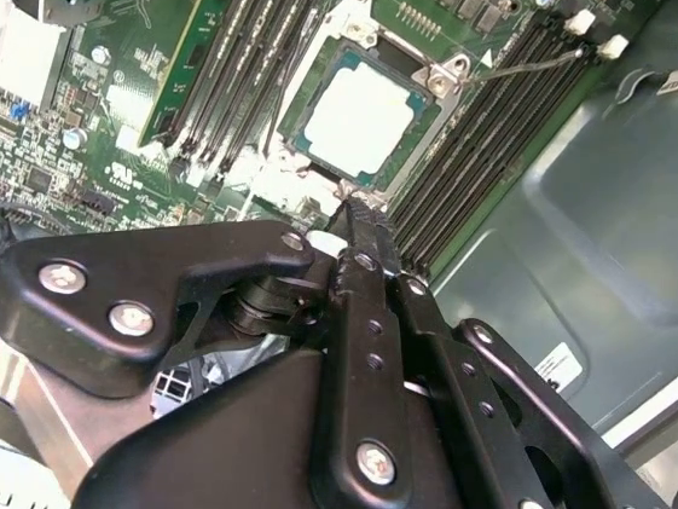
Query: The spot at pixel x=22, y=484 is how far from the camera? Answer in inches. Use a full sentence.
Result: Seen from the camera, the spot at pixel x=22, y=484 lies at a depth of 9.8 in.
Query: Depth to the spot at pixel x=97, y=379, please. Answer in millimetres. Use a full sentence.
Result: From where the picture was taken, the spot at pixel x=97, y=379 is about 64 mm away.
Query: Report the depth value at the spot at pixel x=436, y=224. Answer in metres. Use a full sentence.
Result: The range from the camera to the spot at pixel x=436, y=224 is 0.268 m.
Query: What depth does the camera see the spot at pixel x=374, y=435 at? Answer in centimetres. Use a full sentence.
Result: Looking through the camera, the spot at pixel x=374, y=435 is about 6.6 cm away.
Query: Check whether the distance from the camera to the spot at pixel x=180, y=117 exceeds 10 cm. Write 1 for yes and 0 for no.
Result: 1
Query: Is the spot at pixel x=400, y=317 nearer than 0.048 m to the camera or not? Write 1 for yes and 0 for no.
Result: 0
